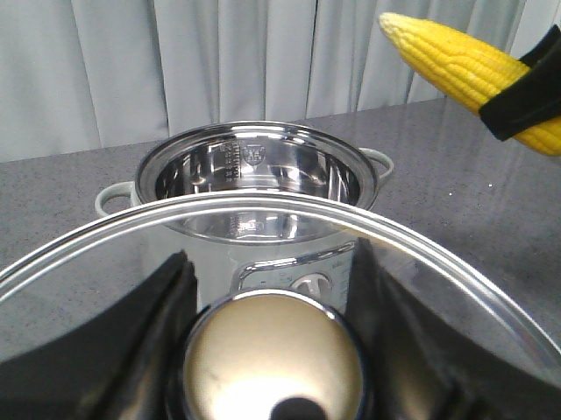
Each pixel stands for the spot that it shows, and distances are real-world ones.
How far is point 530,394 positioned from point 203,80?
74.4cm

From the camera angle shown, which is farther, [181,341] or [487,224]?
[487,224]

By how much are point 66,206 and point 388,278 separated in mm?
585

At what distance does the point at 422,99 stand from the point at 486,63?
0.737 metres

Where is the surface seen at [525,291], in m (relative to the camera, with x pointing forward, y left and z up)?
(0.483, -0.272, -0.113)

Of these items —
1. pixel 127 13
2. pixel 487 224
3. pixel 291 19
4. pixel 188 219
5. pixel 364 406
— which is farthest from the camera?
pixel 291 19

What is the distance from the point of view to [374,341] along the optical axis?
0.094 meters

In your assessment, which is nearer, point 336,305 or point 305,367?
point 305,367

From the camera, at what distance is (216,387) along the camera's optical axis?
0.085m

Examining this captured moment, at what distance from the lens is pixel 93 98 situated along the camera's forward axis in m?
0.688

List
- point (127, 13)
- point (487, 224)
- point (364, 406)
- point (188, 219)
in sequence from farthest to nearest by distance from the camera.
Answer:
point (127, 13) → point (487, 224) → point (188, 219) → point (364, 406)

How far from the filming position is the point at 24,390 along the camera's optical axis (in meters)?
0.063

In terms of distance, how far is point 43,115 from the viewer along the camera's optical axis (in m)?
0.677

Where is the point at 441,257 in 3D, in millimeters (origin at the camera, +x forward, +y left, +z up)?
(167, -62, -26)

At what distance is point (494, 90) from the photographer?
308 mm

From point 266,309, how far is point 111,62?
2.194ft

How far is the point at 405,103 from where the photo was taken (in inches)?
39.16

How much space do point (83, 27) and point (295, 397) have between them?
675 millimetres

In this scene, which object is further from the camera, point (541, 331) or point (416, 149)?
point (416, 149)

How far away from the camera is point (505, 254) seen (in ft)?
1.764

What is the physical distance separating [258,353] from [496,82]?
29.0cm

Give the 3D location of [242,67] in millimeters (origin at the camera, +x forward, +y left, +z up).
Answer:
(780, 70, 223)

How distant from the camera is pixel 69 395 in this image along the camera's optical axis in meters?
0.063
